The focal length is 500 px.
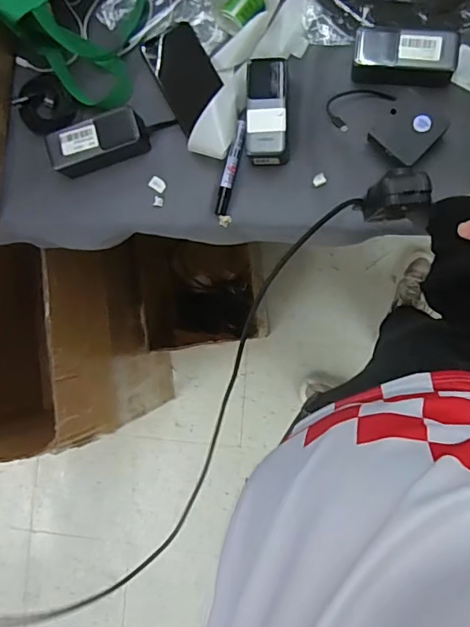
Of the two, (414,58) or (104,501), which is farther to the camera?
(104,501)

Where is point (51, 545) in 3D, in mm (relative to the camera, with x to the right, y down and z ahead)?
(-518, 656, 1516)

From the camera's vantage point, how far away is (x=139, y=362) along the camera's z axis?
122.5cm

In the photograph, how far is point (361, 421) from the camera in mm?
389

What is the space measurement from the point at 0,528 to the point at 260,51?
1487 millimetres

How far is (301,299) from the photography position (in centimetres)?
135.3

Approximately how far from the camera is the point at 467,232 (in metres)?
0.448

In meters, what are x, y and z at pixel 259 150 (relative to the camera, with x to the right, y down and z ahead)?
(0.033, -0.210, 0.632)

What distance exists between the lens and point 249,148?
634 mm

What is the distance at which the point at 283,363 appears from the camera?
1389 millimetres

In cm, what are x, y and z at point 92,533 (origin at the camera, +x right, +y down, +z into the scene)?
(-41.3, 64.1, 155.4)

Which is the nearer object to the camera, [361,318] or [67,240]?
[67,240]

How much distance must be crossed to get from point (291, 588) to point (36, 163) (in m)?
0.678

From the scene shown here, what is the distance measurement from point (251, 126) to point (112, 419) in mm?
665

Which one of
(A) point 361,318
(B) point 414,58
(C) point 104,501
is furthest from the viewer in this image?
(C) point 104,501

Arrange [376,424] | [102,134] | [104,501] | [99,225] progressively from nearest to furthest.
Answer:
[376,424], [102,134], [99,225], [104,501]

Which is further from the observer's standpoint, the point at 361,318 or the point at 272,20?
the point at 361,318

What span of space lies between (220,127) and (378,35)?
23.0cm

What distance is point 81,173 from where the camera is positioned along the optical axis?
0.718 m

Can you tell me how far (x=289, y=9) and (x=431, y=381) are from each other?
51.9 cm

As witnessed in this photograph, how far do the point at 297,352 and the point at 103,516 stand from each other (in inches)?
30.51

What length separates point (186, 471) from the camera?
146.1cm

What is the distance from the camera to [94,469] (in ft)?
5.099
